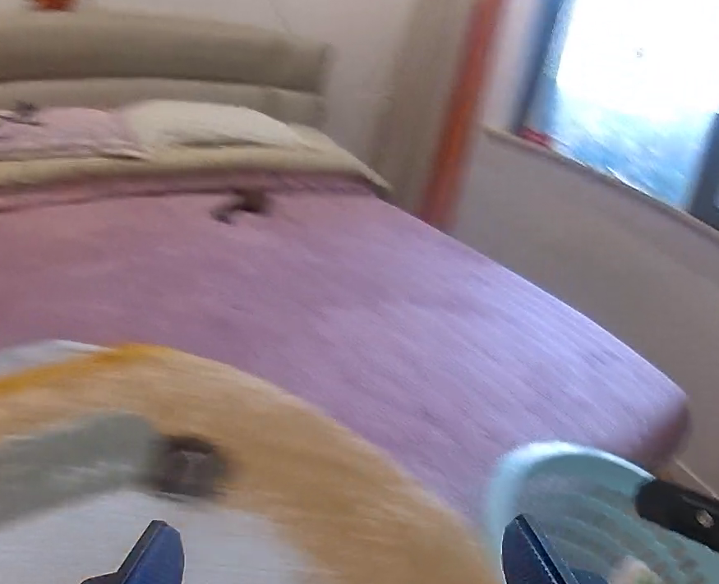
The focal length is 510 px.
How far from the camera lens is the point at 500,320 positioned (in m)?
1.120

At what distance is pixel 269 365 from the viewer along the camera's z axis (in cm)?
73.8

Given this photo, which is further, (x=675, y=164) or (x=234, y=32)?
(x=234, y=32)

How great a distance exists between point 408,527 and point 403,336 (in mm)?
664

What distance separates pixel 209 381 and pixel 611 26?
7.664 feet

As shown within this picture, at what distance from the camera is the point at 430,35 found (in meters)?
2.328

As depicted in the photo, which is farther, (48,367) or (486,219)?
(486,219)

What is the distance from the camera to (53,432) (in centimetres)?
25.9

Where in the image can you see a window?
(698, 106)

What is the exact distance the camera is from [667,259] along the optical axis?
165.0 cm

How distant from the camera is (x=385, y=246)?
1.421 m

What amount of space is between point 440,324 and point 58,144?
118.5 centimetres

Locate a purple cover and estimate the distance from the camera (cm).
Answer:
(261, 295), 95.3 cm

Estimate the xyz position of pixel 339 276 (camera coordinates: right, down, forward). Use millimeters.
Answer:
(-43, -35, 1120)

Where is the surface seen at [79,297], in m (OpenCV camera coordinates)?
(-0.491, -0.010, 0.798)

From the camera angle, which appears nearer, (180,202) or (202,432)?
(202,432)

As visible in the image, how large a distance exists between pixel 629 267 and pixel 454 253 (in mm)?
792

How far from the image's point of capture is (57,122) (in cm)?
129.8

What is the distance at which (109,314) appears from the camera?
2.521ft
